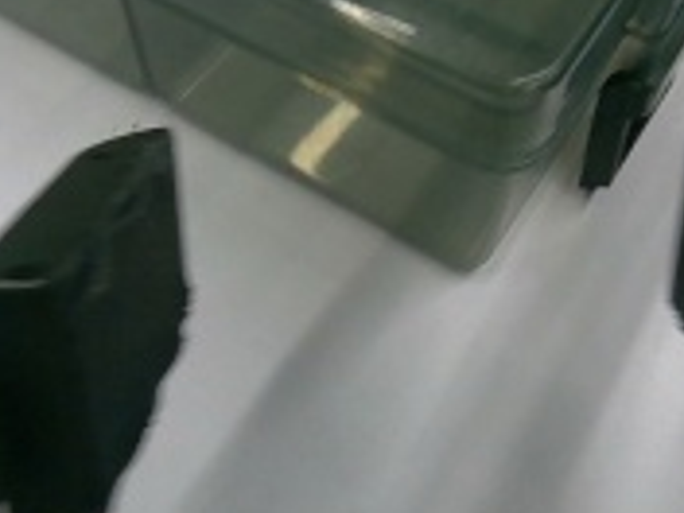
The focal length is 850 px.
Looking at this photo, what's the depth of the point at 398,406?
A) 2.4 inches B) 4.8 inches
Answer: B
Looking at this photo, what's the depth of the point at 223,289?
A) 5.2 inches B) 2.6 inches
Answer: A
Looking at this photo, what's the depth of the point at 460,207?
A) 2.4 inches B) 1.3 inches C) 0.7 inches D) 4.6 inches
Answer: D
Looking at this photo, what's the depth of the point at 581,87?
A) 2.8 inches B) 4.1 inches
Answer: B
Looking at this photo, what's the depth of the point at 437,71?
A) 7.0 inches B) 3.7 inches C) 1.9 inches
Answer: B
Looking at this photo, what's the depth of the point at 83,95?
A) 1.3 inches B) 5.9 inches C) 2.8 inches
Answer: B
